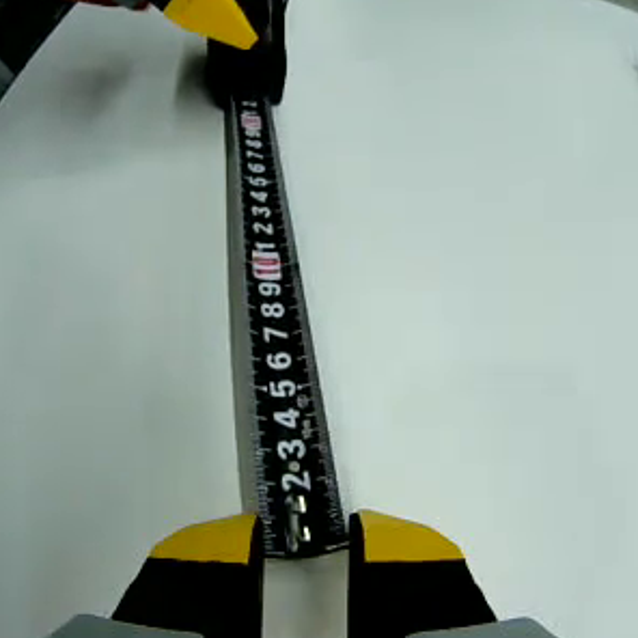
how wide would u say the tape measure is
0.026 meters.

